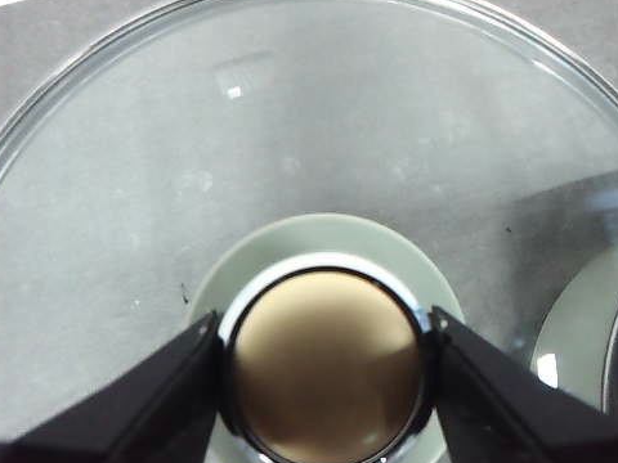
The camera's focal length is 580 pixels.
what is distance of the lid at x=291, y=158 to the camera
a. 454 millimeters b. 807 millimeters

a

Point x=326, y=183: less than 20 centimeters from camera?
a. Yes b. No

b

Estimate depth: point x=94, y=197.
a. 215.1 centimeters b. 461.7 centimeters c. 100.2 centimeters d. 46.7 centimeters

d

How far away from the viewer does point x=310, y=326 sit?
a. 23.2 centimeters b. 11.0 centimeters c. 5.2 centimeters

b

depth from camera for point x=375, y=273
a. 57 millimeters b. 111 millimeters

b

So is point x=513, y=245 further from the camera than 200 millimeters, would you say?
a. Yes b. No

a

